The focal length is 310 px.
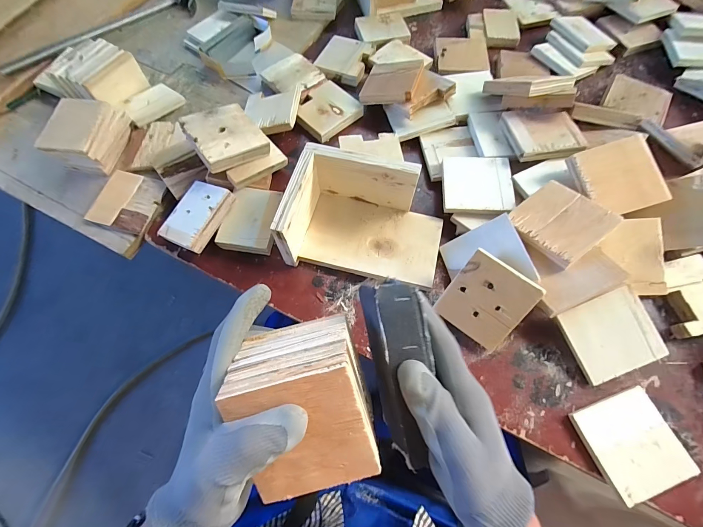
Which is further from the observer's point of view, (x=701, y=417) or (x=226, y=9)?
(x=226, y=9)

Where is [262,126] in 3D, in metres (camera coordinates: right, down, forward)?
(-0.137, -0.212, 0.483)

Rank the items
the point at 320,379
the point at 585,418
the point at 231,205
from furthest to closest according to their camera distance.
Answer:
the point at 231,205 → the point at 585,418 → the point at 320,379

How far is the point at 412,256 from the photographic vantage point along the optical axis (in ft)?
1.328

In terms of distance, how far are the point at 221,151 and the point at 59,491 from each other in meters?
1.048

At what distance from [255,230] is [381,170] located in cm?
18.3

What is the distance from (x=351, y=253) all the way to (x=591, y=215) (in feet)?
0.930

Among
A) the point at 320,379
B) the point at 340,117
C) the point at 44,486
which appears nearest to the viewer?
the point at 320,379

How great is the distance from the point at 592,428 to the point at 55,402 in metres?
1.316

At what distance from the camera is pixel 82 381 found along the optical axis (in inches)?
38.58

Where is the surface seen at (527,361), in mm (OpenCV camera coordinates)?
(209, 116, 372)

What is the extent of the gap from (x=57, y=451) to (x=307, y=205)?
3.621ft

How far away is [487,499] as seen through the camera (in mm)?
197

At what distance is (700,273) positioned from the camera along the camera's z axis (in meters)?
0.392

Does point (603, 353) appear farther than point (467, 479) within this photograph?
Yes

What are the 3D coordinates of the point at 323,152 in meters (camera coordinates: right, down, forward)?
(-0.034, -0.133, 0.376)

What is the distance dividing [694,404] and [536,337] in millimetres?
178

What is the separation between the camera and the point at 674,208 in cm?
38.4

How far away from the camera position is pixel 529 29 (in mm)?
571

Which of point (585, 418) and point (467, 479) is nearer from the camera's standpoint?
point (467, 479)

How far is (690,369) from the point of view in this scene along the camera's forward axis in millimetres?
367

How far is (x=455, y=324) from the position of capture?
0.376 m

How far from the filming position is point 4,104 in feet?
1.699
